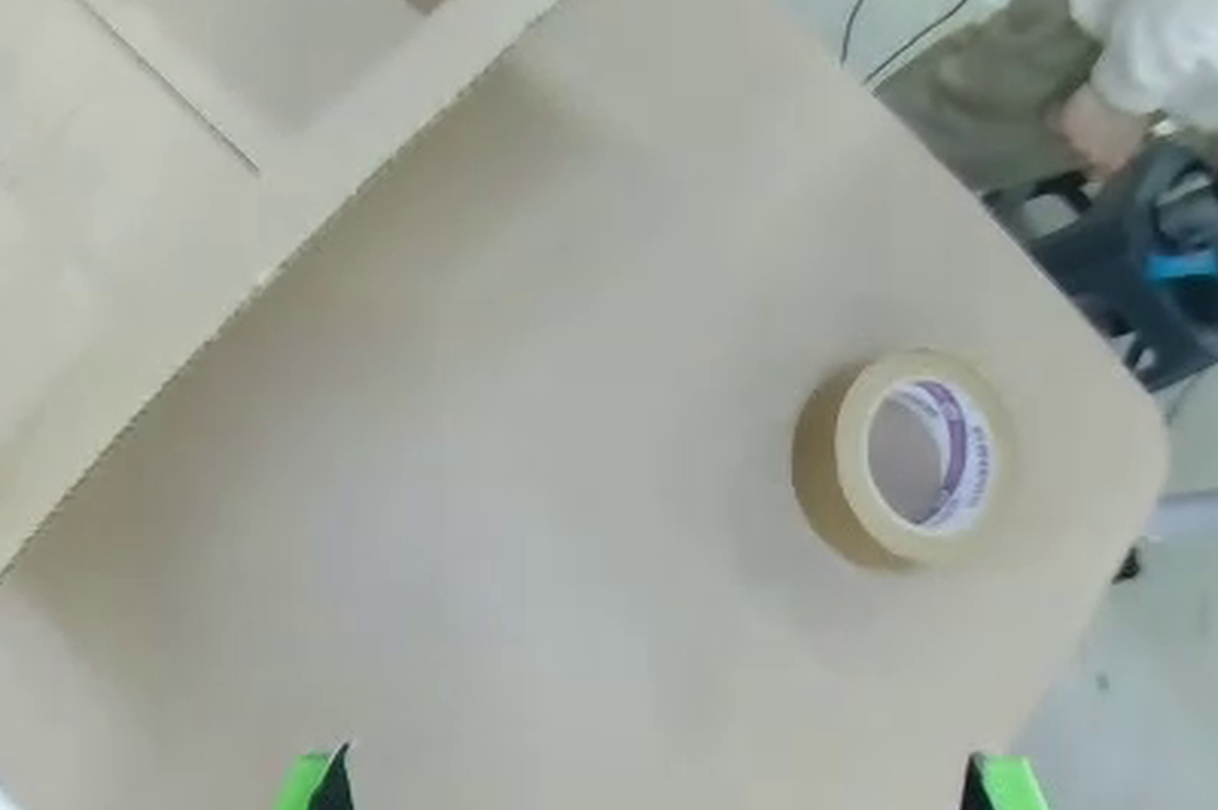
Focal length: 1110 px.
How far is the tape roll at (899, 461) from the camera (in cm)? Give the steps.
Actual span ≈ 10.6 cm
Edge pixels: (887, 357), (913, 566)
Span in pixels = √((913 - 887)² + (566 - 357)²) = 211 px
Distance = focal length × actual span / span in pixels = 1110 × 10.6 / 211 = 55.8 cm
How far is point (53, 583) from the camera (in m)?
0.47
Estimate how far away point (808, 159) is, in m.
0.60
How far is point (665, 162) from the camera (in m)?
0.58
